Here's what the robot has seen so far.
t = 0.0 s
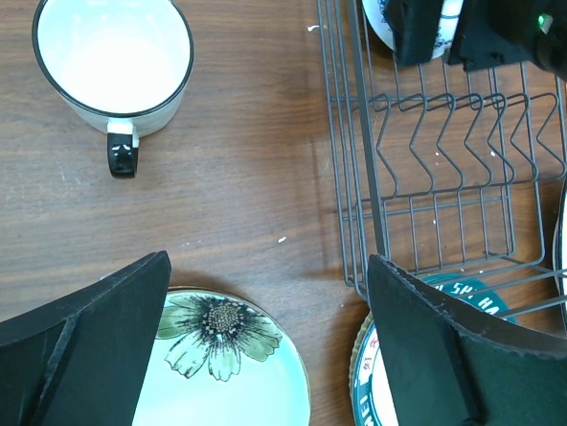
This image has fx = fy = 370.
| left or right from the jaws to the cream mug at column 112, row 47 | Left |
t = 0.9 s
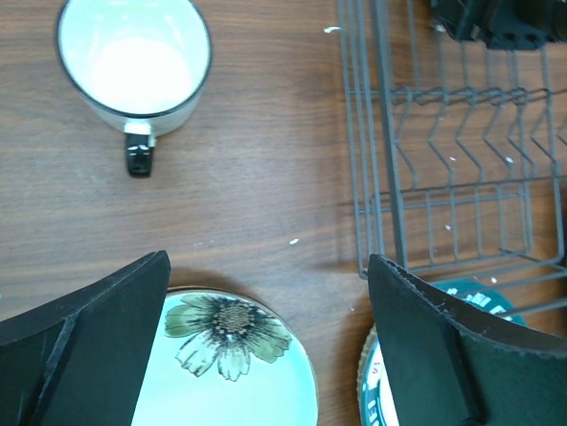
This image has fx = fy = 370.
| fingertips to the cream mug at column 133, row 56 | 22.3 cm |
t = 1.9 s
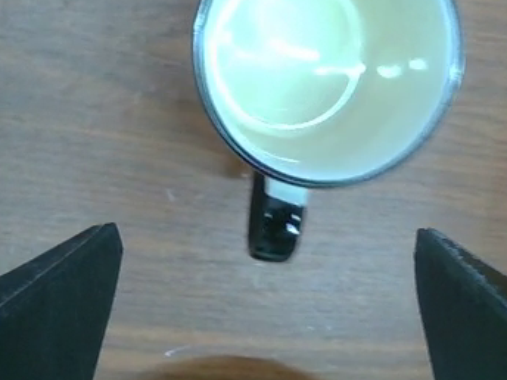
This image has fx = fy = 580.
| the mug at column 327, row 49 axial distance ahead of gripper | 12.6 cm |
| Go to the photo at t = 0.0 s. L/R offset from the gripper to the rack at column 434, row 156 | Right by 16.9 cm |
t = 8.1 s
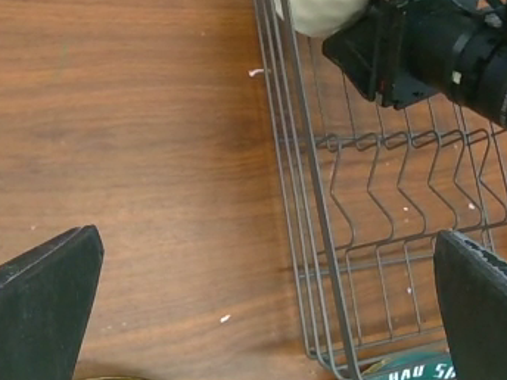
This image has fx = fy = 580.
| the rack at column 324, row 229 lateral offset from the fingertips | Right by 2.8 cm |
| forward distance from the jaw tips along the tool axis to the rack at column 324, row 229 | 13.6 cm |
